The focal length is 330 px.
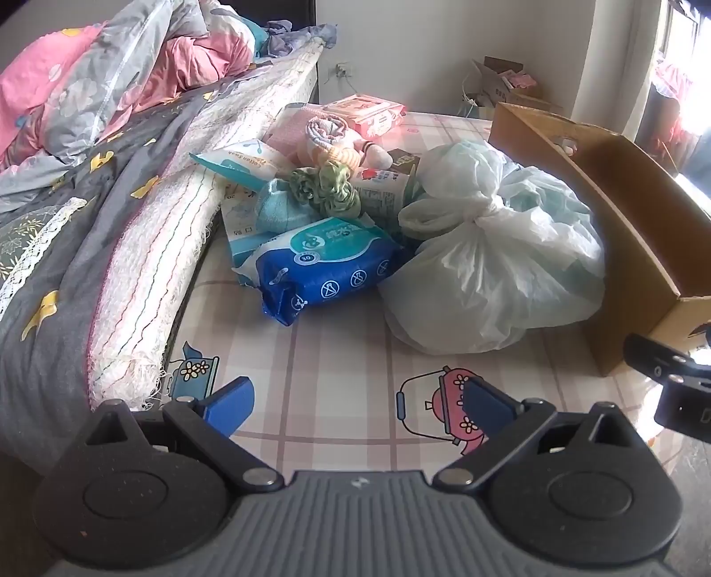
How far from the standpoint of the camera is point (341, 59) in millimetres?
1566

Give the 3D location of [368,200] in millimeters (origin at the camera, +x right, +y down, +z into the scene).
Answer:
(10, -102, 326)

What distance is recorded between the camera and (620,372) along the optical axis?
0.786 feet

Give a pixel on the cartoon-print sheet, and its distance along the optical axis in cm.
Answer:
(337, 355), 26.6 cm

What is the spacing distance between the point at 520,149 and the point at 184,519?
462 millimetres

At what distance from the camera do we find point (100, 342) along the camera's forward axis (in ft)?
0.60

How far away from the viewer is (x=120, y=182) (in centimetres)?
34.3

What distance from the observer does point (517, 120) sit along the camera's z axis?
35.0 cm

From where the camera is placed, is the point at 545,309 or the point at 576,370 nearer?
the point at 545,309

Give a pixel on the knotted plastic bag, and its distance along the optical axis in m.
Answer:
[493, 262], 0.227 m

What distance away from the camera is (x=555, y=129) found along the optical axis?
1.370 feet

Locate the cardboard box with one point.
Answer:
(622, 213)

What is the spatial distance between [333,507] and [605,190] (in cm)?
66.9

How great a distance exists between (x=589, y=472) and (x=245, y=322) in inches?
10.84

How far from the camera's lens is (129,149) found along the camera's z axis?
48.8 centimetres

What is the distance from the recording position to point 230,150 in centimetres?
35.0

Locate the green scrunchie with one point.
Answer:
[326,189]

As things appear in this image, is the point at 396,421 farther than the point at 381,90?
No

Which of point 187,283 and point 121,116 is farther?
point 121,116

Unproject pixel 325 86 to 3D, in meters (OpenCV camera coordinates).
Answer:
(-0.203, -1.310, 1.705)

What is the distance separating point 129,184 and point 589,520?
52.8cm

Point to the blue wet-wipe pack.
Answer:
(324, 270)
